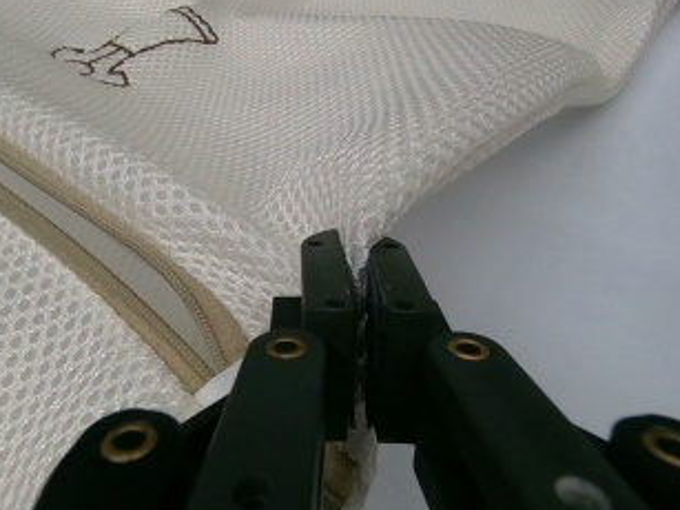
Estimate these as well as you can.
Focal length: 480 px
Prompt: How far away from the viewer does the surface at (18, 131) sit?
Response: That's 0.169 m.

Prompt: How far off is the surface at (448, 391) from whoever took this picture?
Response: The camera is 0.065 m from the surface at (448, 391).

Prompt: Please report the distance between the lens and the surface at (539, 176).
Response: 0.213 m from the camera.

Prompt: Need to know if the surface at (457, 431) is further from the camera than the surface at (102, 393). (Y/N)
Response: N.

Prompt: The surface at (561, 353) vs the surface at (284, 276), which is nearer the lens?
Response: The nearer one is the surface at (284, 276).

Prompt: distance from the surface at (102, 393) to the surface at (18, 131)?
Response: Best guess: 0.113 m.

